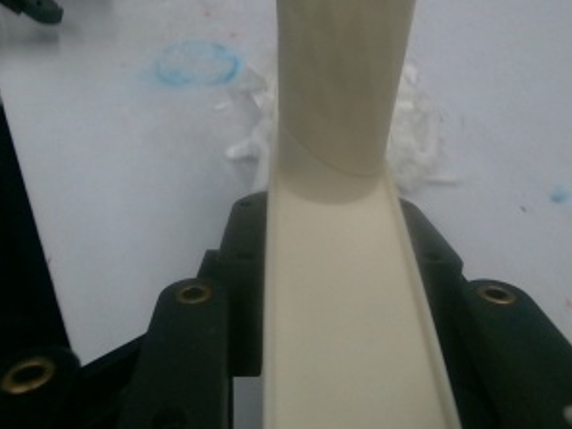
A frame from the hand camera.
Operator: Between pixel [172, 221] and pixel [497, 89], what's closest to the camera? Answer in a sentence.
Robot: It's pixel [172, 221].
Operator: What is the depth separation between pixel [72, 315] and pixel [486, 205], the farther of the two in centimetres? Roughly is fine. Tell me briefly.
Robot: Estimated 4 cm.
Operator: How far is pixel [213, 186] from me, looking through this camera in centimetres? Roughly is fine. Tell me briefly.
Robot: About 20 cm from the camera.
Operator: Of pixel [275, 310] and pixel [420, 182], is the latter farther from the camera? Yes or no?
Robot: Yes.
